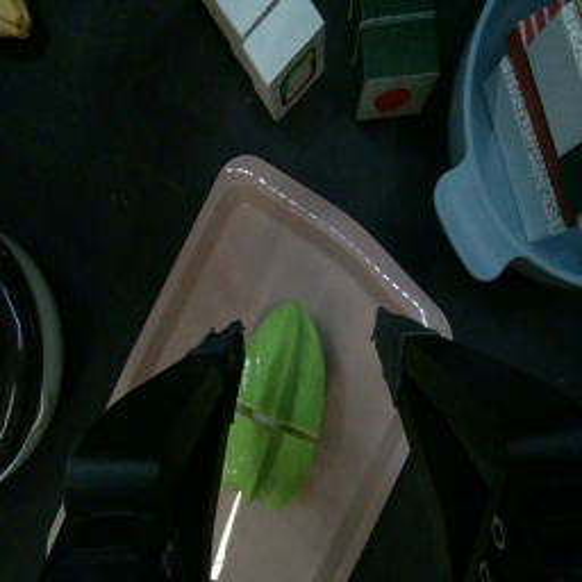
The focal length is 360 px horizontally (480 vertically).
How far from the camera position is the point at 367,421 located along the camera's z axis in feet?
0.71

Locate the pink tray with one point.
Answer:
(183, 296)

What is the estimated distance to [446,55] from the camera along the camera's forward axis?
22.0 cm

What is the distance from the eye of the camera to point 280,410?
0.19 meters

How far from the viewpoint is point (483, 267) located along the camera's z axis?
0.519ft

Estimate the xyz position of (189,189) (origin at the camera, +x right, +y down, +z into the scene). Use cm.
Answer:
(-6.7, -4.8, 23.1)

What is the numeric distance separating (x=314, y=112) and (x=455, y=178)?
100mm

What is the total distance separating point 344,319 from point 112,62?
20.0 cm

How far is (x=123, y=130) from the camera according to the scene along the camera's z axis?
0.772 ft

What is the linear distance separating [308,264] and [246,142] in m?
0.07

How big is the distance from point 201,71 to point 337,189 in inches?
4.19

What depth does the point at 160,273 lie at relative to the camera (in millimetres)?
232

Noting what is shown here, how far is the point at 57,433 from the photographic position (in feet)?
0.77

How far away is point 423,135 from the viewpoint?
220 mm

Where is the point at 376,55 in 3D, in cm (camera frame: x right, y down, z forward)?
(4.3, -9.0, 18.2)

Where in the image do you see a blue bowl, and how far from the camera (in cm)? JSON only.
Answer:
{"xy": [464, 212], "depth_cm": 15.8}
